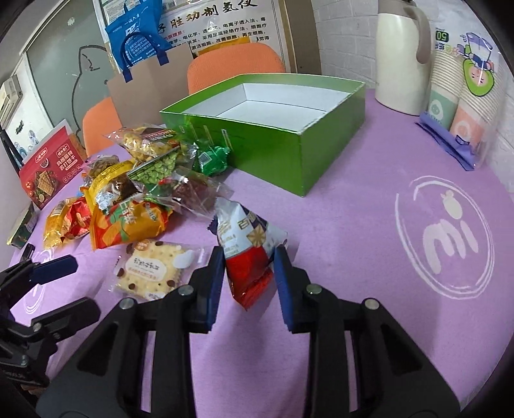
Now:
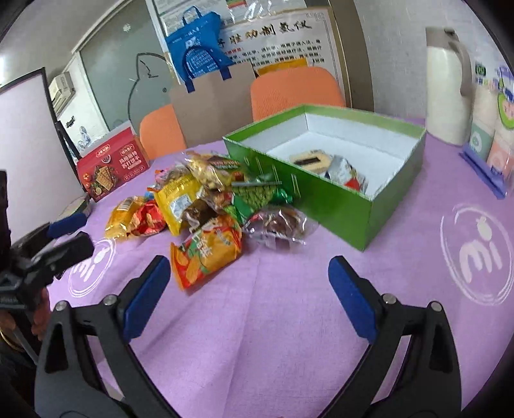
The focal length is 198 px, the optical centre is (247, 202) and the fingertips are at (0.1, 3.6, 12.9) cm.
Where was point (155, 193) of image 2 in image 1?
[85, 191]
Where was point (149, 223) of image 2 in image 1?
[80, 222]
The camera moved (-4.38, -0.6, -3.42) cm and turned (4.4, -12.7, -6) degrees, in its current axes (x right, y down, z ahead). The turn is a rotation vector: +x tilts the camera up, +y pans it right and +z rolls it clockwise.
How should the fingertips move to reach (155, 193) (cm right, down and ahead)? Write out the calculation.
Match in image 1: (85, 191)
Lens distortion: too large to triangulate
Depth ≈ 29.0 cm
Right of the camera ≈ -14.8 cm
Down from the camera ≈ -1.3 cm
Offset = (right, down, depth) - fingertips = (-14.8, -1.3, 29.0) - (0.1, 3.6, 12.9) = (-14.9, -4.9, 16.1) cm
Between the fingers? no
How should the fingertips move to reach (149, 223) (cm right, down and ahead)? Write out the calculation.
Match in image 1: (80, 222)
Lens distortion: too large to triangulate
Depth ≈ 28.4 cm
Right of the camera ≈ -15.5 cm
Down from the camera ≈ 3.4 cm
Offset = (right, down, depth) - fingertips = (-15.5, 3.4, 28.4) - (0.1, 3.6, 12.9) = (-15.6, -0.2, 15.5) cm
Between the fingers? no
